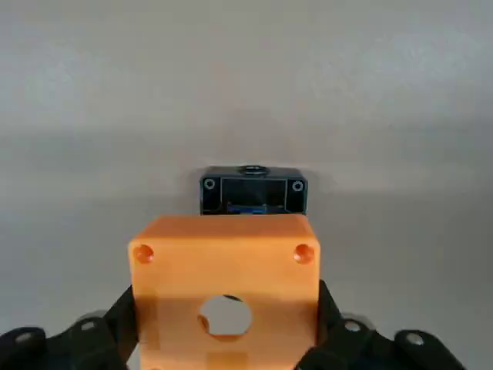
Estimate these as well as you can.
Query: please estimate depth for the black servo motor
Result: Roughly 0.193 meters.
